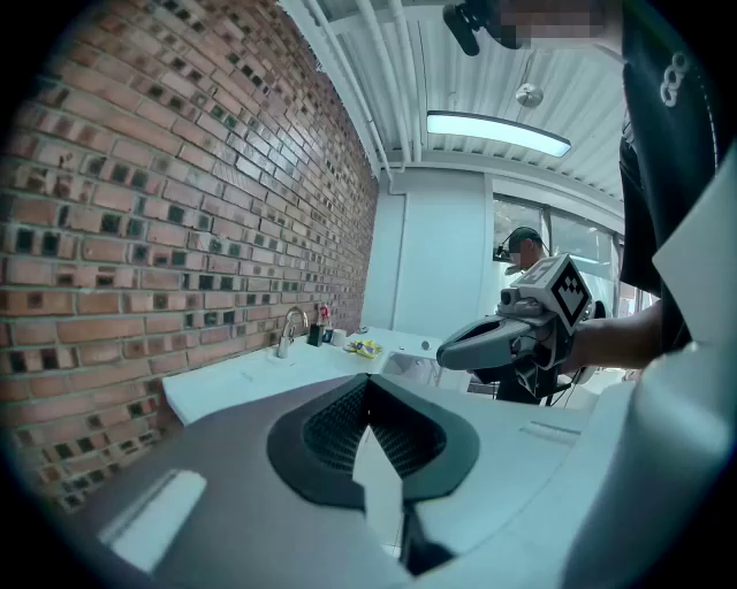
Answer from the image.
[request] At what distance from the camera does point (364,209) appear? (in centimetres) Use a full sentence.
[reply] The z-distance from the camera to point (364,209) is 171.4 centimetres.
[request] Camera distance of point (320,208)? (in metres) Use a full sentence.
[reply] The depth of point (320,208) is 0.991 metres.
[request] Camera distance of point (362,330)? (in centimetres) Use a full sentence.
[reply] From the lens, point (362,330) is about 157.5 centimetres away.
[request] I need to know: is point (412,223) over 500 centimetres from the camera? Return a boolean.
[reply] False
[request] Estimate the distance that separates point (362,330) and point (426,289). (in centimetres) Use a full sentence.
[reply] The real-world distance between point (362,330) and point (426,289) is approximately 90.3 centimetres.
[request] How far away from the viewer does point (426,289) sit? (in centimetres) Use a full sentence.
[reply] From the viewpoint of this photo, point (426,289) is 194.2 centimetres away.
